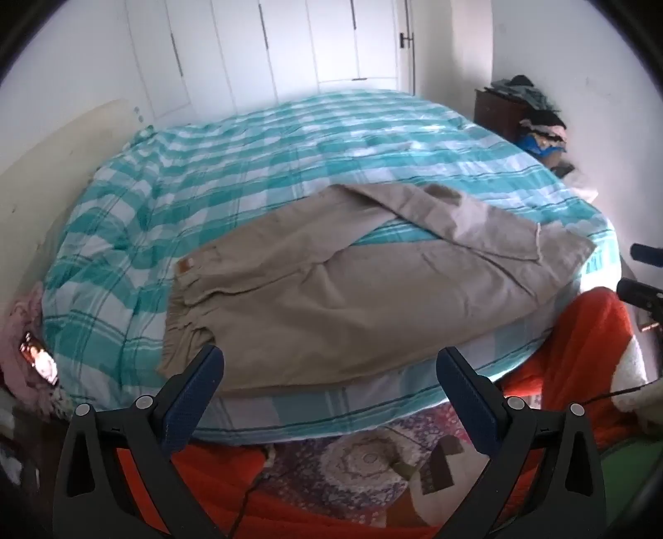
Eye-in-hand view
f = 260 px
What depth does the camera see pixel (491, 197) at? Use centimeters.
55.1
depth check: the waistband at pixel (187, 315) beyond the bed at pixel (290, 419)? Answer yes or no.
Yes.
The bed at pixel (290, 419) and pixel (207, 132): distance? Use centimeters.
145.8
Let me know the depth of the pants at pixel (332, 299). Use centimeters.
40.1
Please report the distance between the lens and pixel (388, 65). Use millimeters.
1775
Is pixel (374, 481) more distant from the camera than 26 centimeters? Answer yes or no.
Yes.
